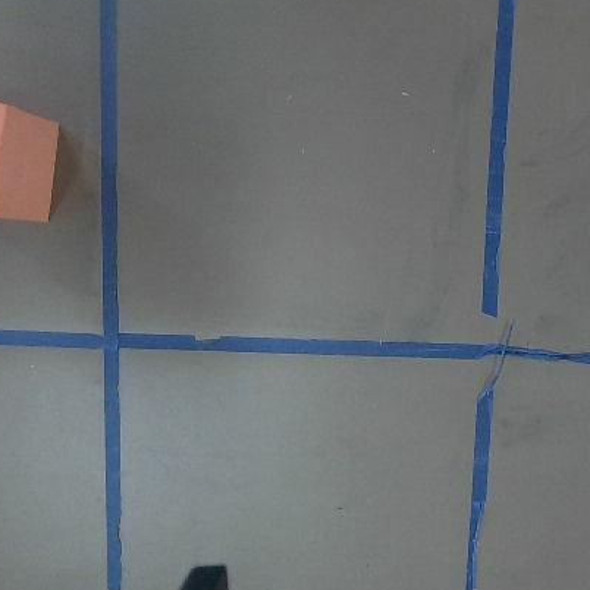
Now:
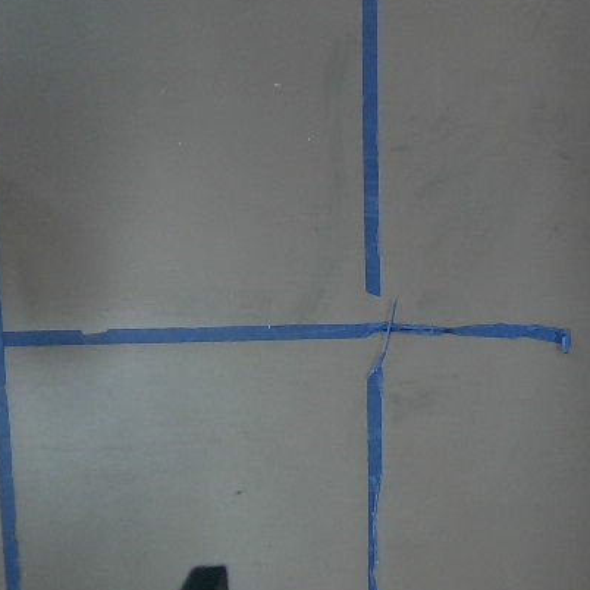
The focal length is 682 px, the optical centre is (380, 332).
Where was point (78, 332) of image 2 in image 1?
[191, 337]
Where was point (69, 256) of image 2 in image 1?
[187, 261]
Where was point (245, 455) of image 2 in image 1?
[348, 471]
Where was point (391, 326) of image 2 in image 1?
[505, 349]
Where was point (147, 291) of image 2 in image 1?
[261, 300]
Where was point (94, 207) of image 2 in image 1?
[214, 213]
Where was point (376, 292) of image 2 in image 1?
[492, 313]
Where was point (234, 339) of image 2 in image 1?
[344, 353]
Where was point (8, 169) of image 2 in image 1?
[132, 172]
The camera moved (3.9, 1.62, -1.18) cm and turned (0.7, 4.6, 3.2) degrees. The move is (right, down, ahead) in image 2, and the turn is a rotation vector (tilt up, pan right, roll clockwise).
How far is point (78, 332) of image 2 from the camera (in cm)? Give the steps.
Match in image 1: (191, 337)
Lens distortion: small
Corrected for the turn = (191, 337) rotated by (-0.7, -4.6, -3.2) degrees = (131, 358)
Disparity in x = 131 - 78 = 53 px
Pixels from centre = 131 - 380 = -249 px
Depth = (focal length · move right - pixels from centre · move ahead) / disparity = (682 · 3.9 - (-249) · (-1.18)) / 53 = (2659.8 - 293.82) / 53 = 2365.98 / 53 = 44.6 cm
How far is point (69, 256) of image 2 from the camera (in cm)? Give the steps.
Match in image 1: (187, 261)
Lens distortion: small
Corrected for the turn = (187, 261) rotated by (-0.7, -4.6, -3.2) degrees = (123, 280)
Disparity in x = 123 - 69 = 54 px
Pixels from centre = 123 - 380 = -257 px
Depth = (focal length · move right - pixels from centre · move ahead) / disparity = (682 · 3.9 - (-257) · (-1.18)) / 54 = (2659.8 - 303.26) / 54 = 2356.54 / 54 = 43.6 cm
